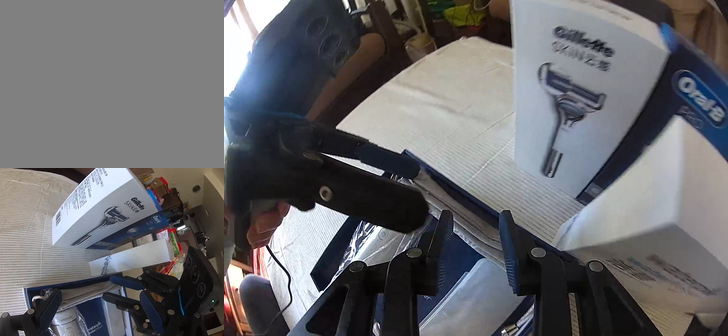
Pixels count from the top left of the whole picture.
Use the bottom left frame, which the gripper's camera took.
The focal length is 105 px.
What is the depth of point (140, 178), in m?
1.16
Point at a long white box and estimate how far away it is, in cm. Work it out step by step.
Pixel: (130, 257)
Endpoints: (128, 249), (133, 269)
Size in pixels = √((133 - 128)² + (269 - 249)²) = 21 px
Actual size ≈ 3.9 cm
Depth = focal length × actual size / size in pixels = 105 × 3.9 / 21 = 19.5 cm
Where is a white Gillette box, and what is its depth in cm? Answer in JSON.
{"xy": [103, 206], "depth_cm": 12.8}
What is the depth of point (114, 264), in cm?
22.5
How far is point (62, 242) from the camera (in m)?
0.21
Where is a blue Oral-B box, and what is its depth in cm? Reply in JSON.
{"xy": [137, 229], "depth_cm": 22.2}
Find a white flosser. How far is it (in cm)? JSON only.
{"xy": [69, 334], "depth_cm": 10.9}
